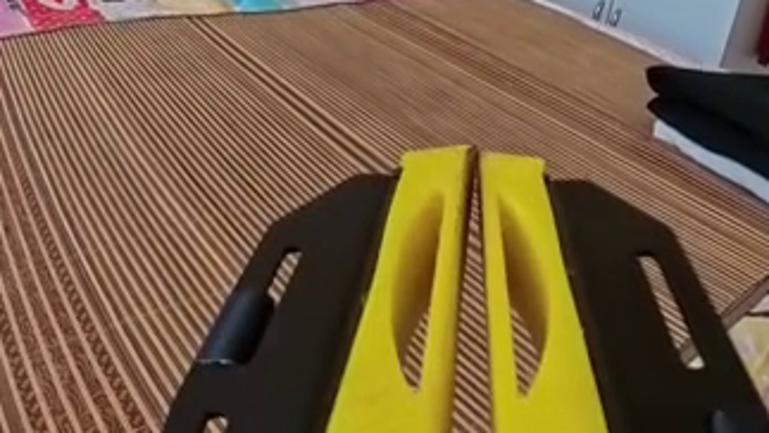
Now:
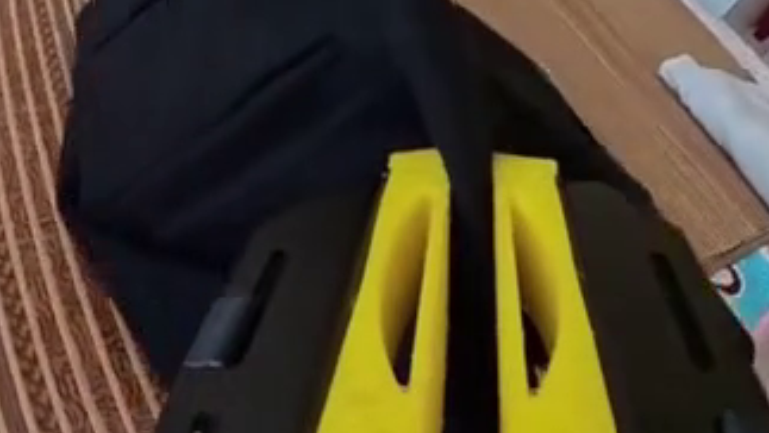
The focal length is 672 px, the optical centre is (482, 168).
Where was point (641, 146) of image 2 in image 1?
[654, 206]
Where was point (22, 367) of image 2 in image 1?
out of view
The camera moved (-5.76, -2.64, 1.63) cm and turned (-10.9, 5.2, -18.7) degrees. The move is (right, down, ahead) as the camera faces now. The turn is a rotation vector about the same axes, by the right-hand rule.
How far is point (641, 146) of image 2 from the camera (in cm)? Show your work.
In image 1: (654, 206)
Lens distortion: small
Corrected for the turn = (654, 206) rotated by (10.9, -5.2, 18.7) degrees = (591, 123)
Shift in x = 591 − 641 = -50 px
Pixels from centre = 591 − 482 = 109 px
Depth = (focal length × move right − pixels from centre × move ahead) ÷ shift = (672 × (-5.76) − 109 × 1.63) ÷ (-50) = (-3870.72 − 177.67) ÷ (-50) = -4048.39 ÷ (-50) = 81.0 cm
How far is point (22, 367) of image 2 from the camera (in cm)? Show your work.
In image 1: out of view, so can't triangulate
Depth by eye ≈ 28.1 cm
